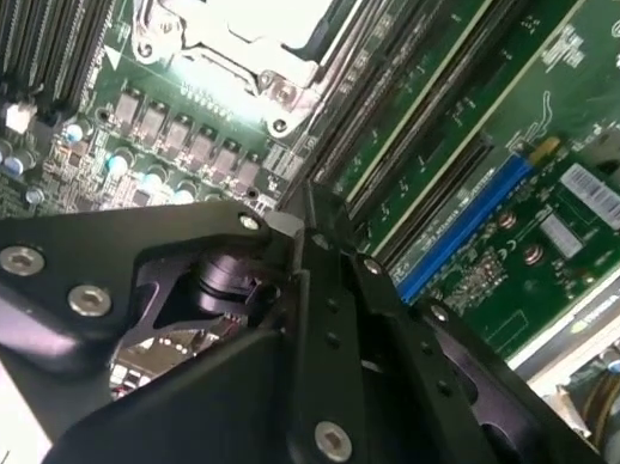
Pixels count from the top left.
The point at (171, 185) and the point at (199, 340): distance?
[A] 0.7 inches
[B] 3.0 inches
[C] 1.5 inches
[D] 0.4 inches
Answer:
[B]
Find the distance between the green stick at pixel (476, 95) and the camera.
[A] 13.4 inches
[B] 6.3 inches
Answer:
[B]
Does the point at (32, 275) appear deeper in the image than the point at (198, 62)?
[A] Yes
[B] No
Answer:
[B]
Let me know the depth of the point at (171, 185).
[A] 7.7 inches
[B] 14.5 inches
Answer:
[A]
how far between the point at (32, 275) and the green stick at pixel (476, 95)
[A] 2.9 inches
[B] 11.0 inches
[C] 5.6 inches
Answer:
[C]
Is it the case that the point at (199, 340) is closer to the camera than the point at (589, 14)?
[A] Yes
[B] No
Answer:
[B]
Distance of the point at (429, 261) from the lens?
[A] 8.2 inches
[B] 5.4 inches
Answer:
[A]
